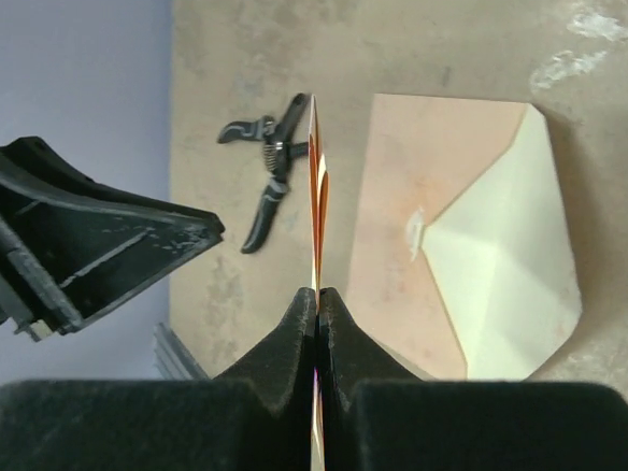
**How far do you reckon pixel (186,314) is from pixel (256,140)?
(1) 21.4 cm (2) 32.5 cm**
(2)

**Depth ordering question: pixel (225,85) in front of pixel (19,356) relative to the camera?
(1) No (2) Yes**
(2)

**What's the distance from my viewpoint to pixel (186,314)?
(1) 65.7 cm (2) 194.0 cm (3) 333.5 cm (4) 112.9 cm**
(1)

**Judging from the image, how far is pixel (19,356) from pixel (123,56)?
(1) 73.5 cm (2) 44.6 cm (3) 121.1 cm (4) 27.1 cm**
(2)

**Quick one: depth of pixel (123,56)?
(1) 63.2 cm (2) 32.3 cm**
(1)

